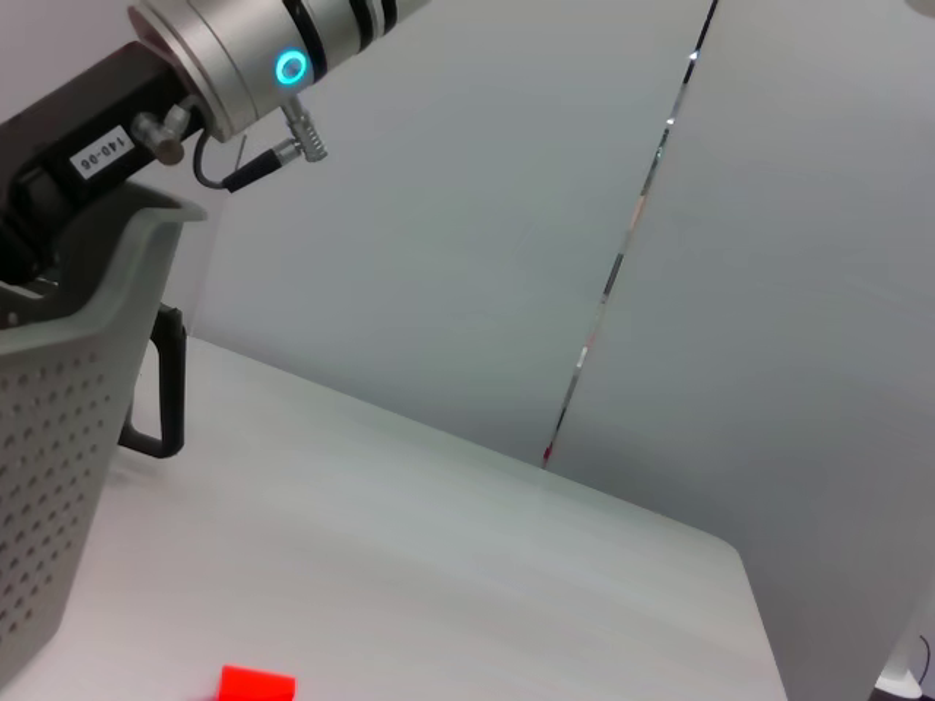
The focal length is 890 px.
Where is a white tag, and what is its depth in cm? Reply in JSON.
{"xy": [114, 145], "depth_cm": 33.3}
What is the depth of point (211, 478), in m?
0.576
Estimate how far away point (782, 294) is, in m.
0.857
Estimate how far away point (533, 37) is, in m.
0.832
